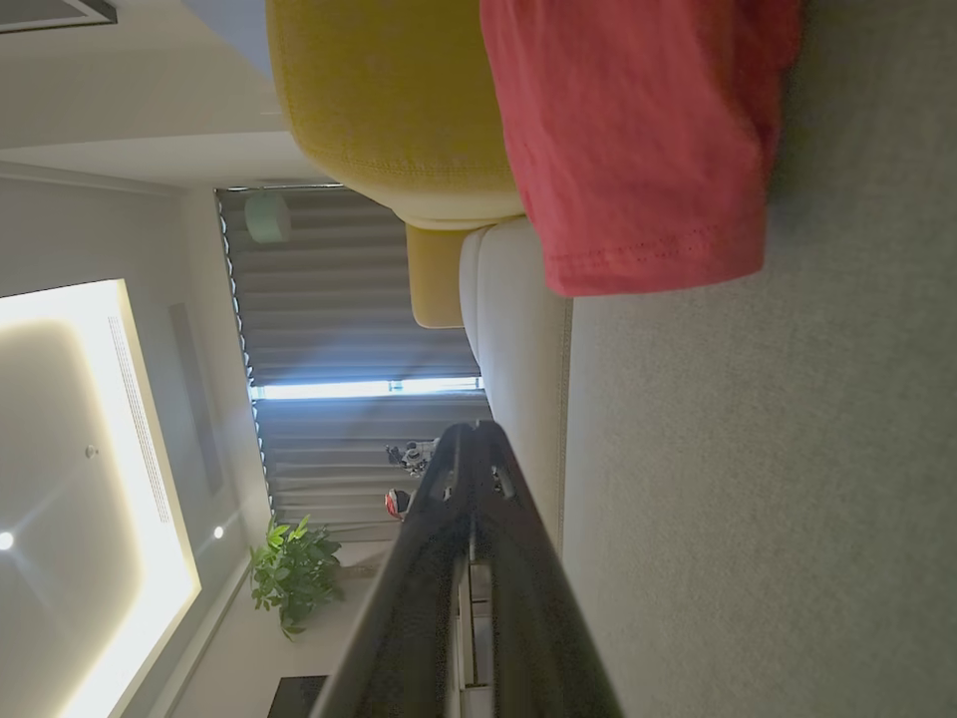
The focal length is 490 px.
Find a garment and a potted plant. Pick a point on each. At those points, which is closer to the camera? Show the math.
Garment: pixel (638, 83), depth: about 14.6 cm
Potted plant: pixel (292, 561), depth: about 358.3 cm
Depths: 14.6 < 358.3
Answer: garment
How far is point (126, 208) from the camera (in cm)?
294.1
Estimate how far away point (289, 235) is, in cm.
374.5
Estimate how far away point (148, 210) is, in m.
3.145
